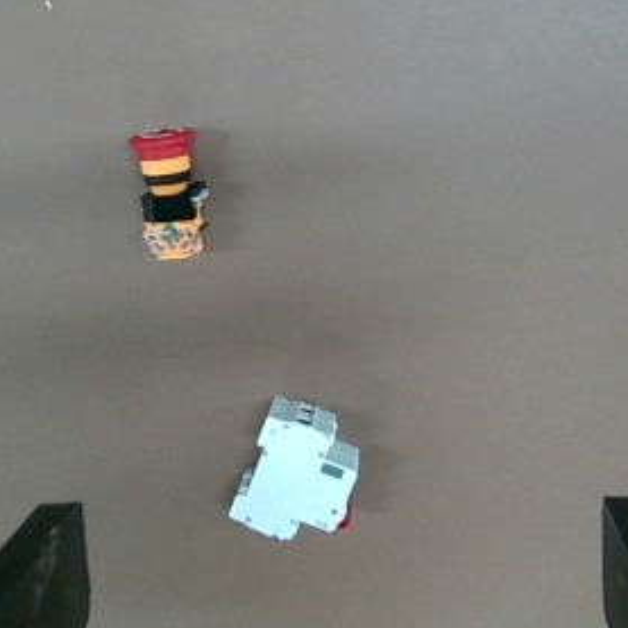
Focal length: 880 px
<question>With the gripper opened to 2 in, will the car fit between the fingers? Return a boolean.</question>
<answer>Not in frame</answer>
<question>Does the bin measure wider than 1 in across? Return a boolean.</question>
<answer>Can't see any bin</answer>
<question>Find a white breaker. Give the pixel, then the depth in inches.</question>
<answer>(295, 472), 22 in</answer>
